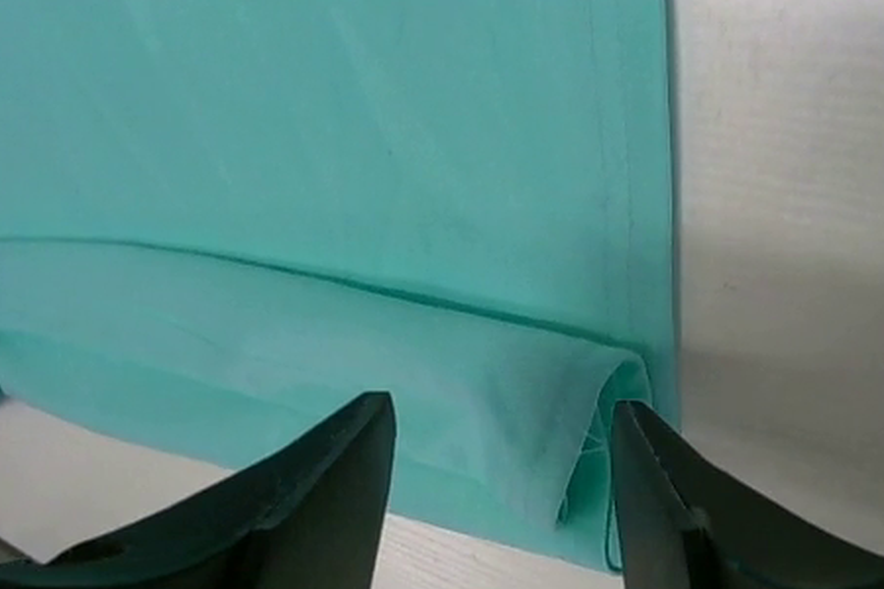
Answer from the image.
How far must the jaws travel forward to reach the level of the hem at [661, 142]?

5.7 centimetres

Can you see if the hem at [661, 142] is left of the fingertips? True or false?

False

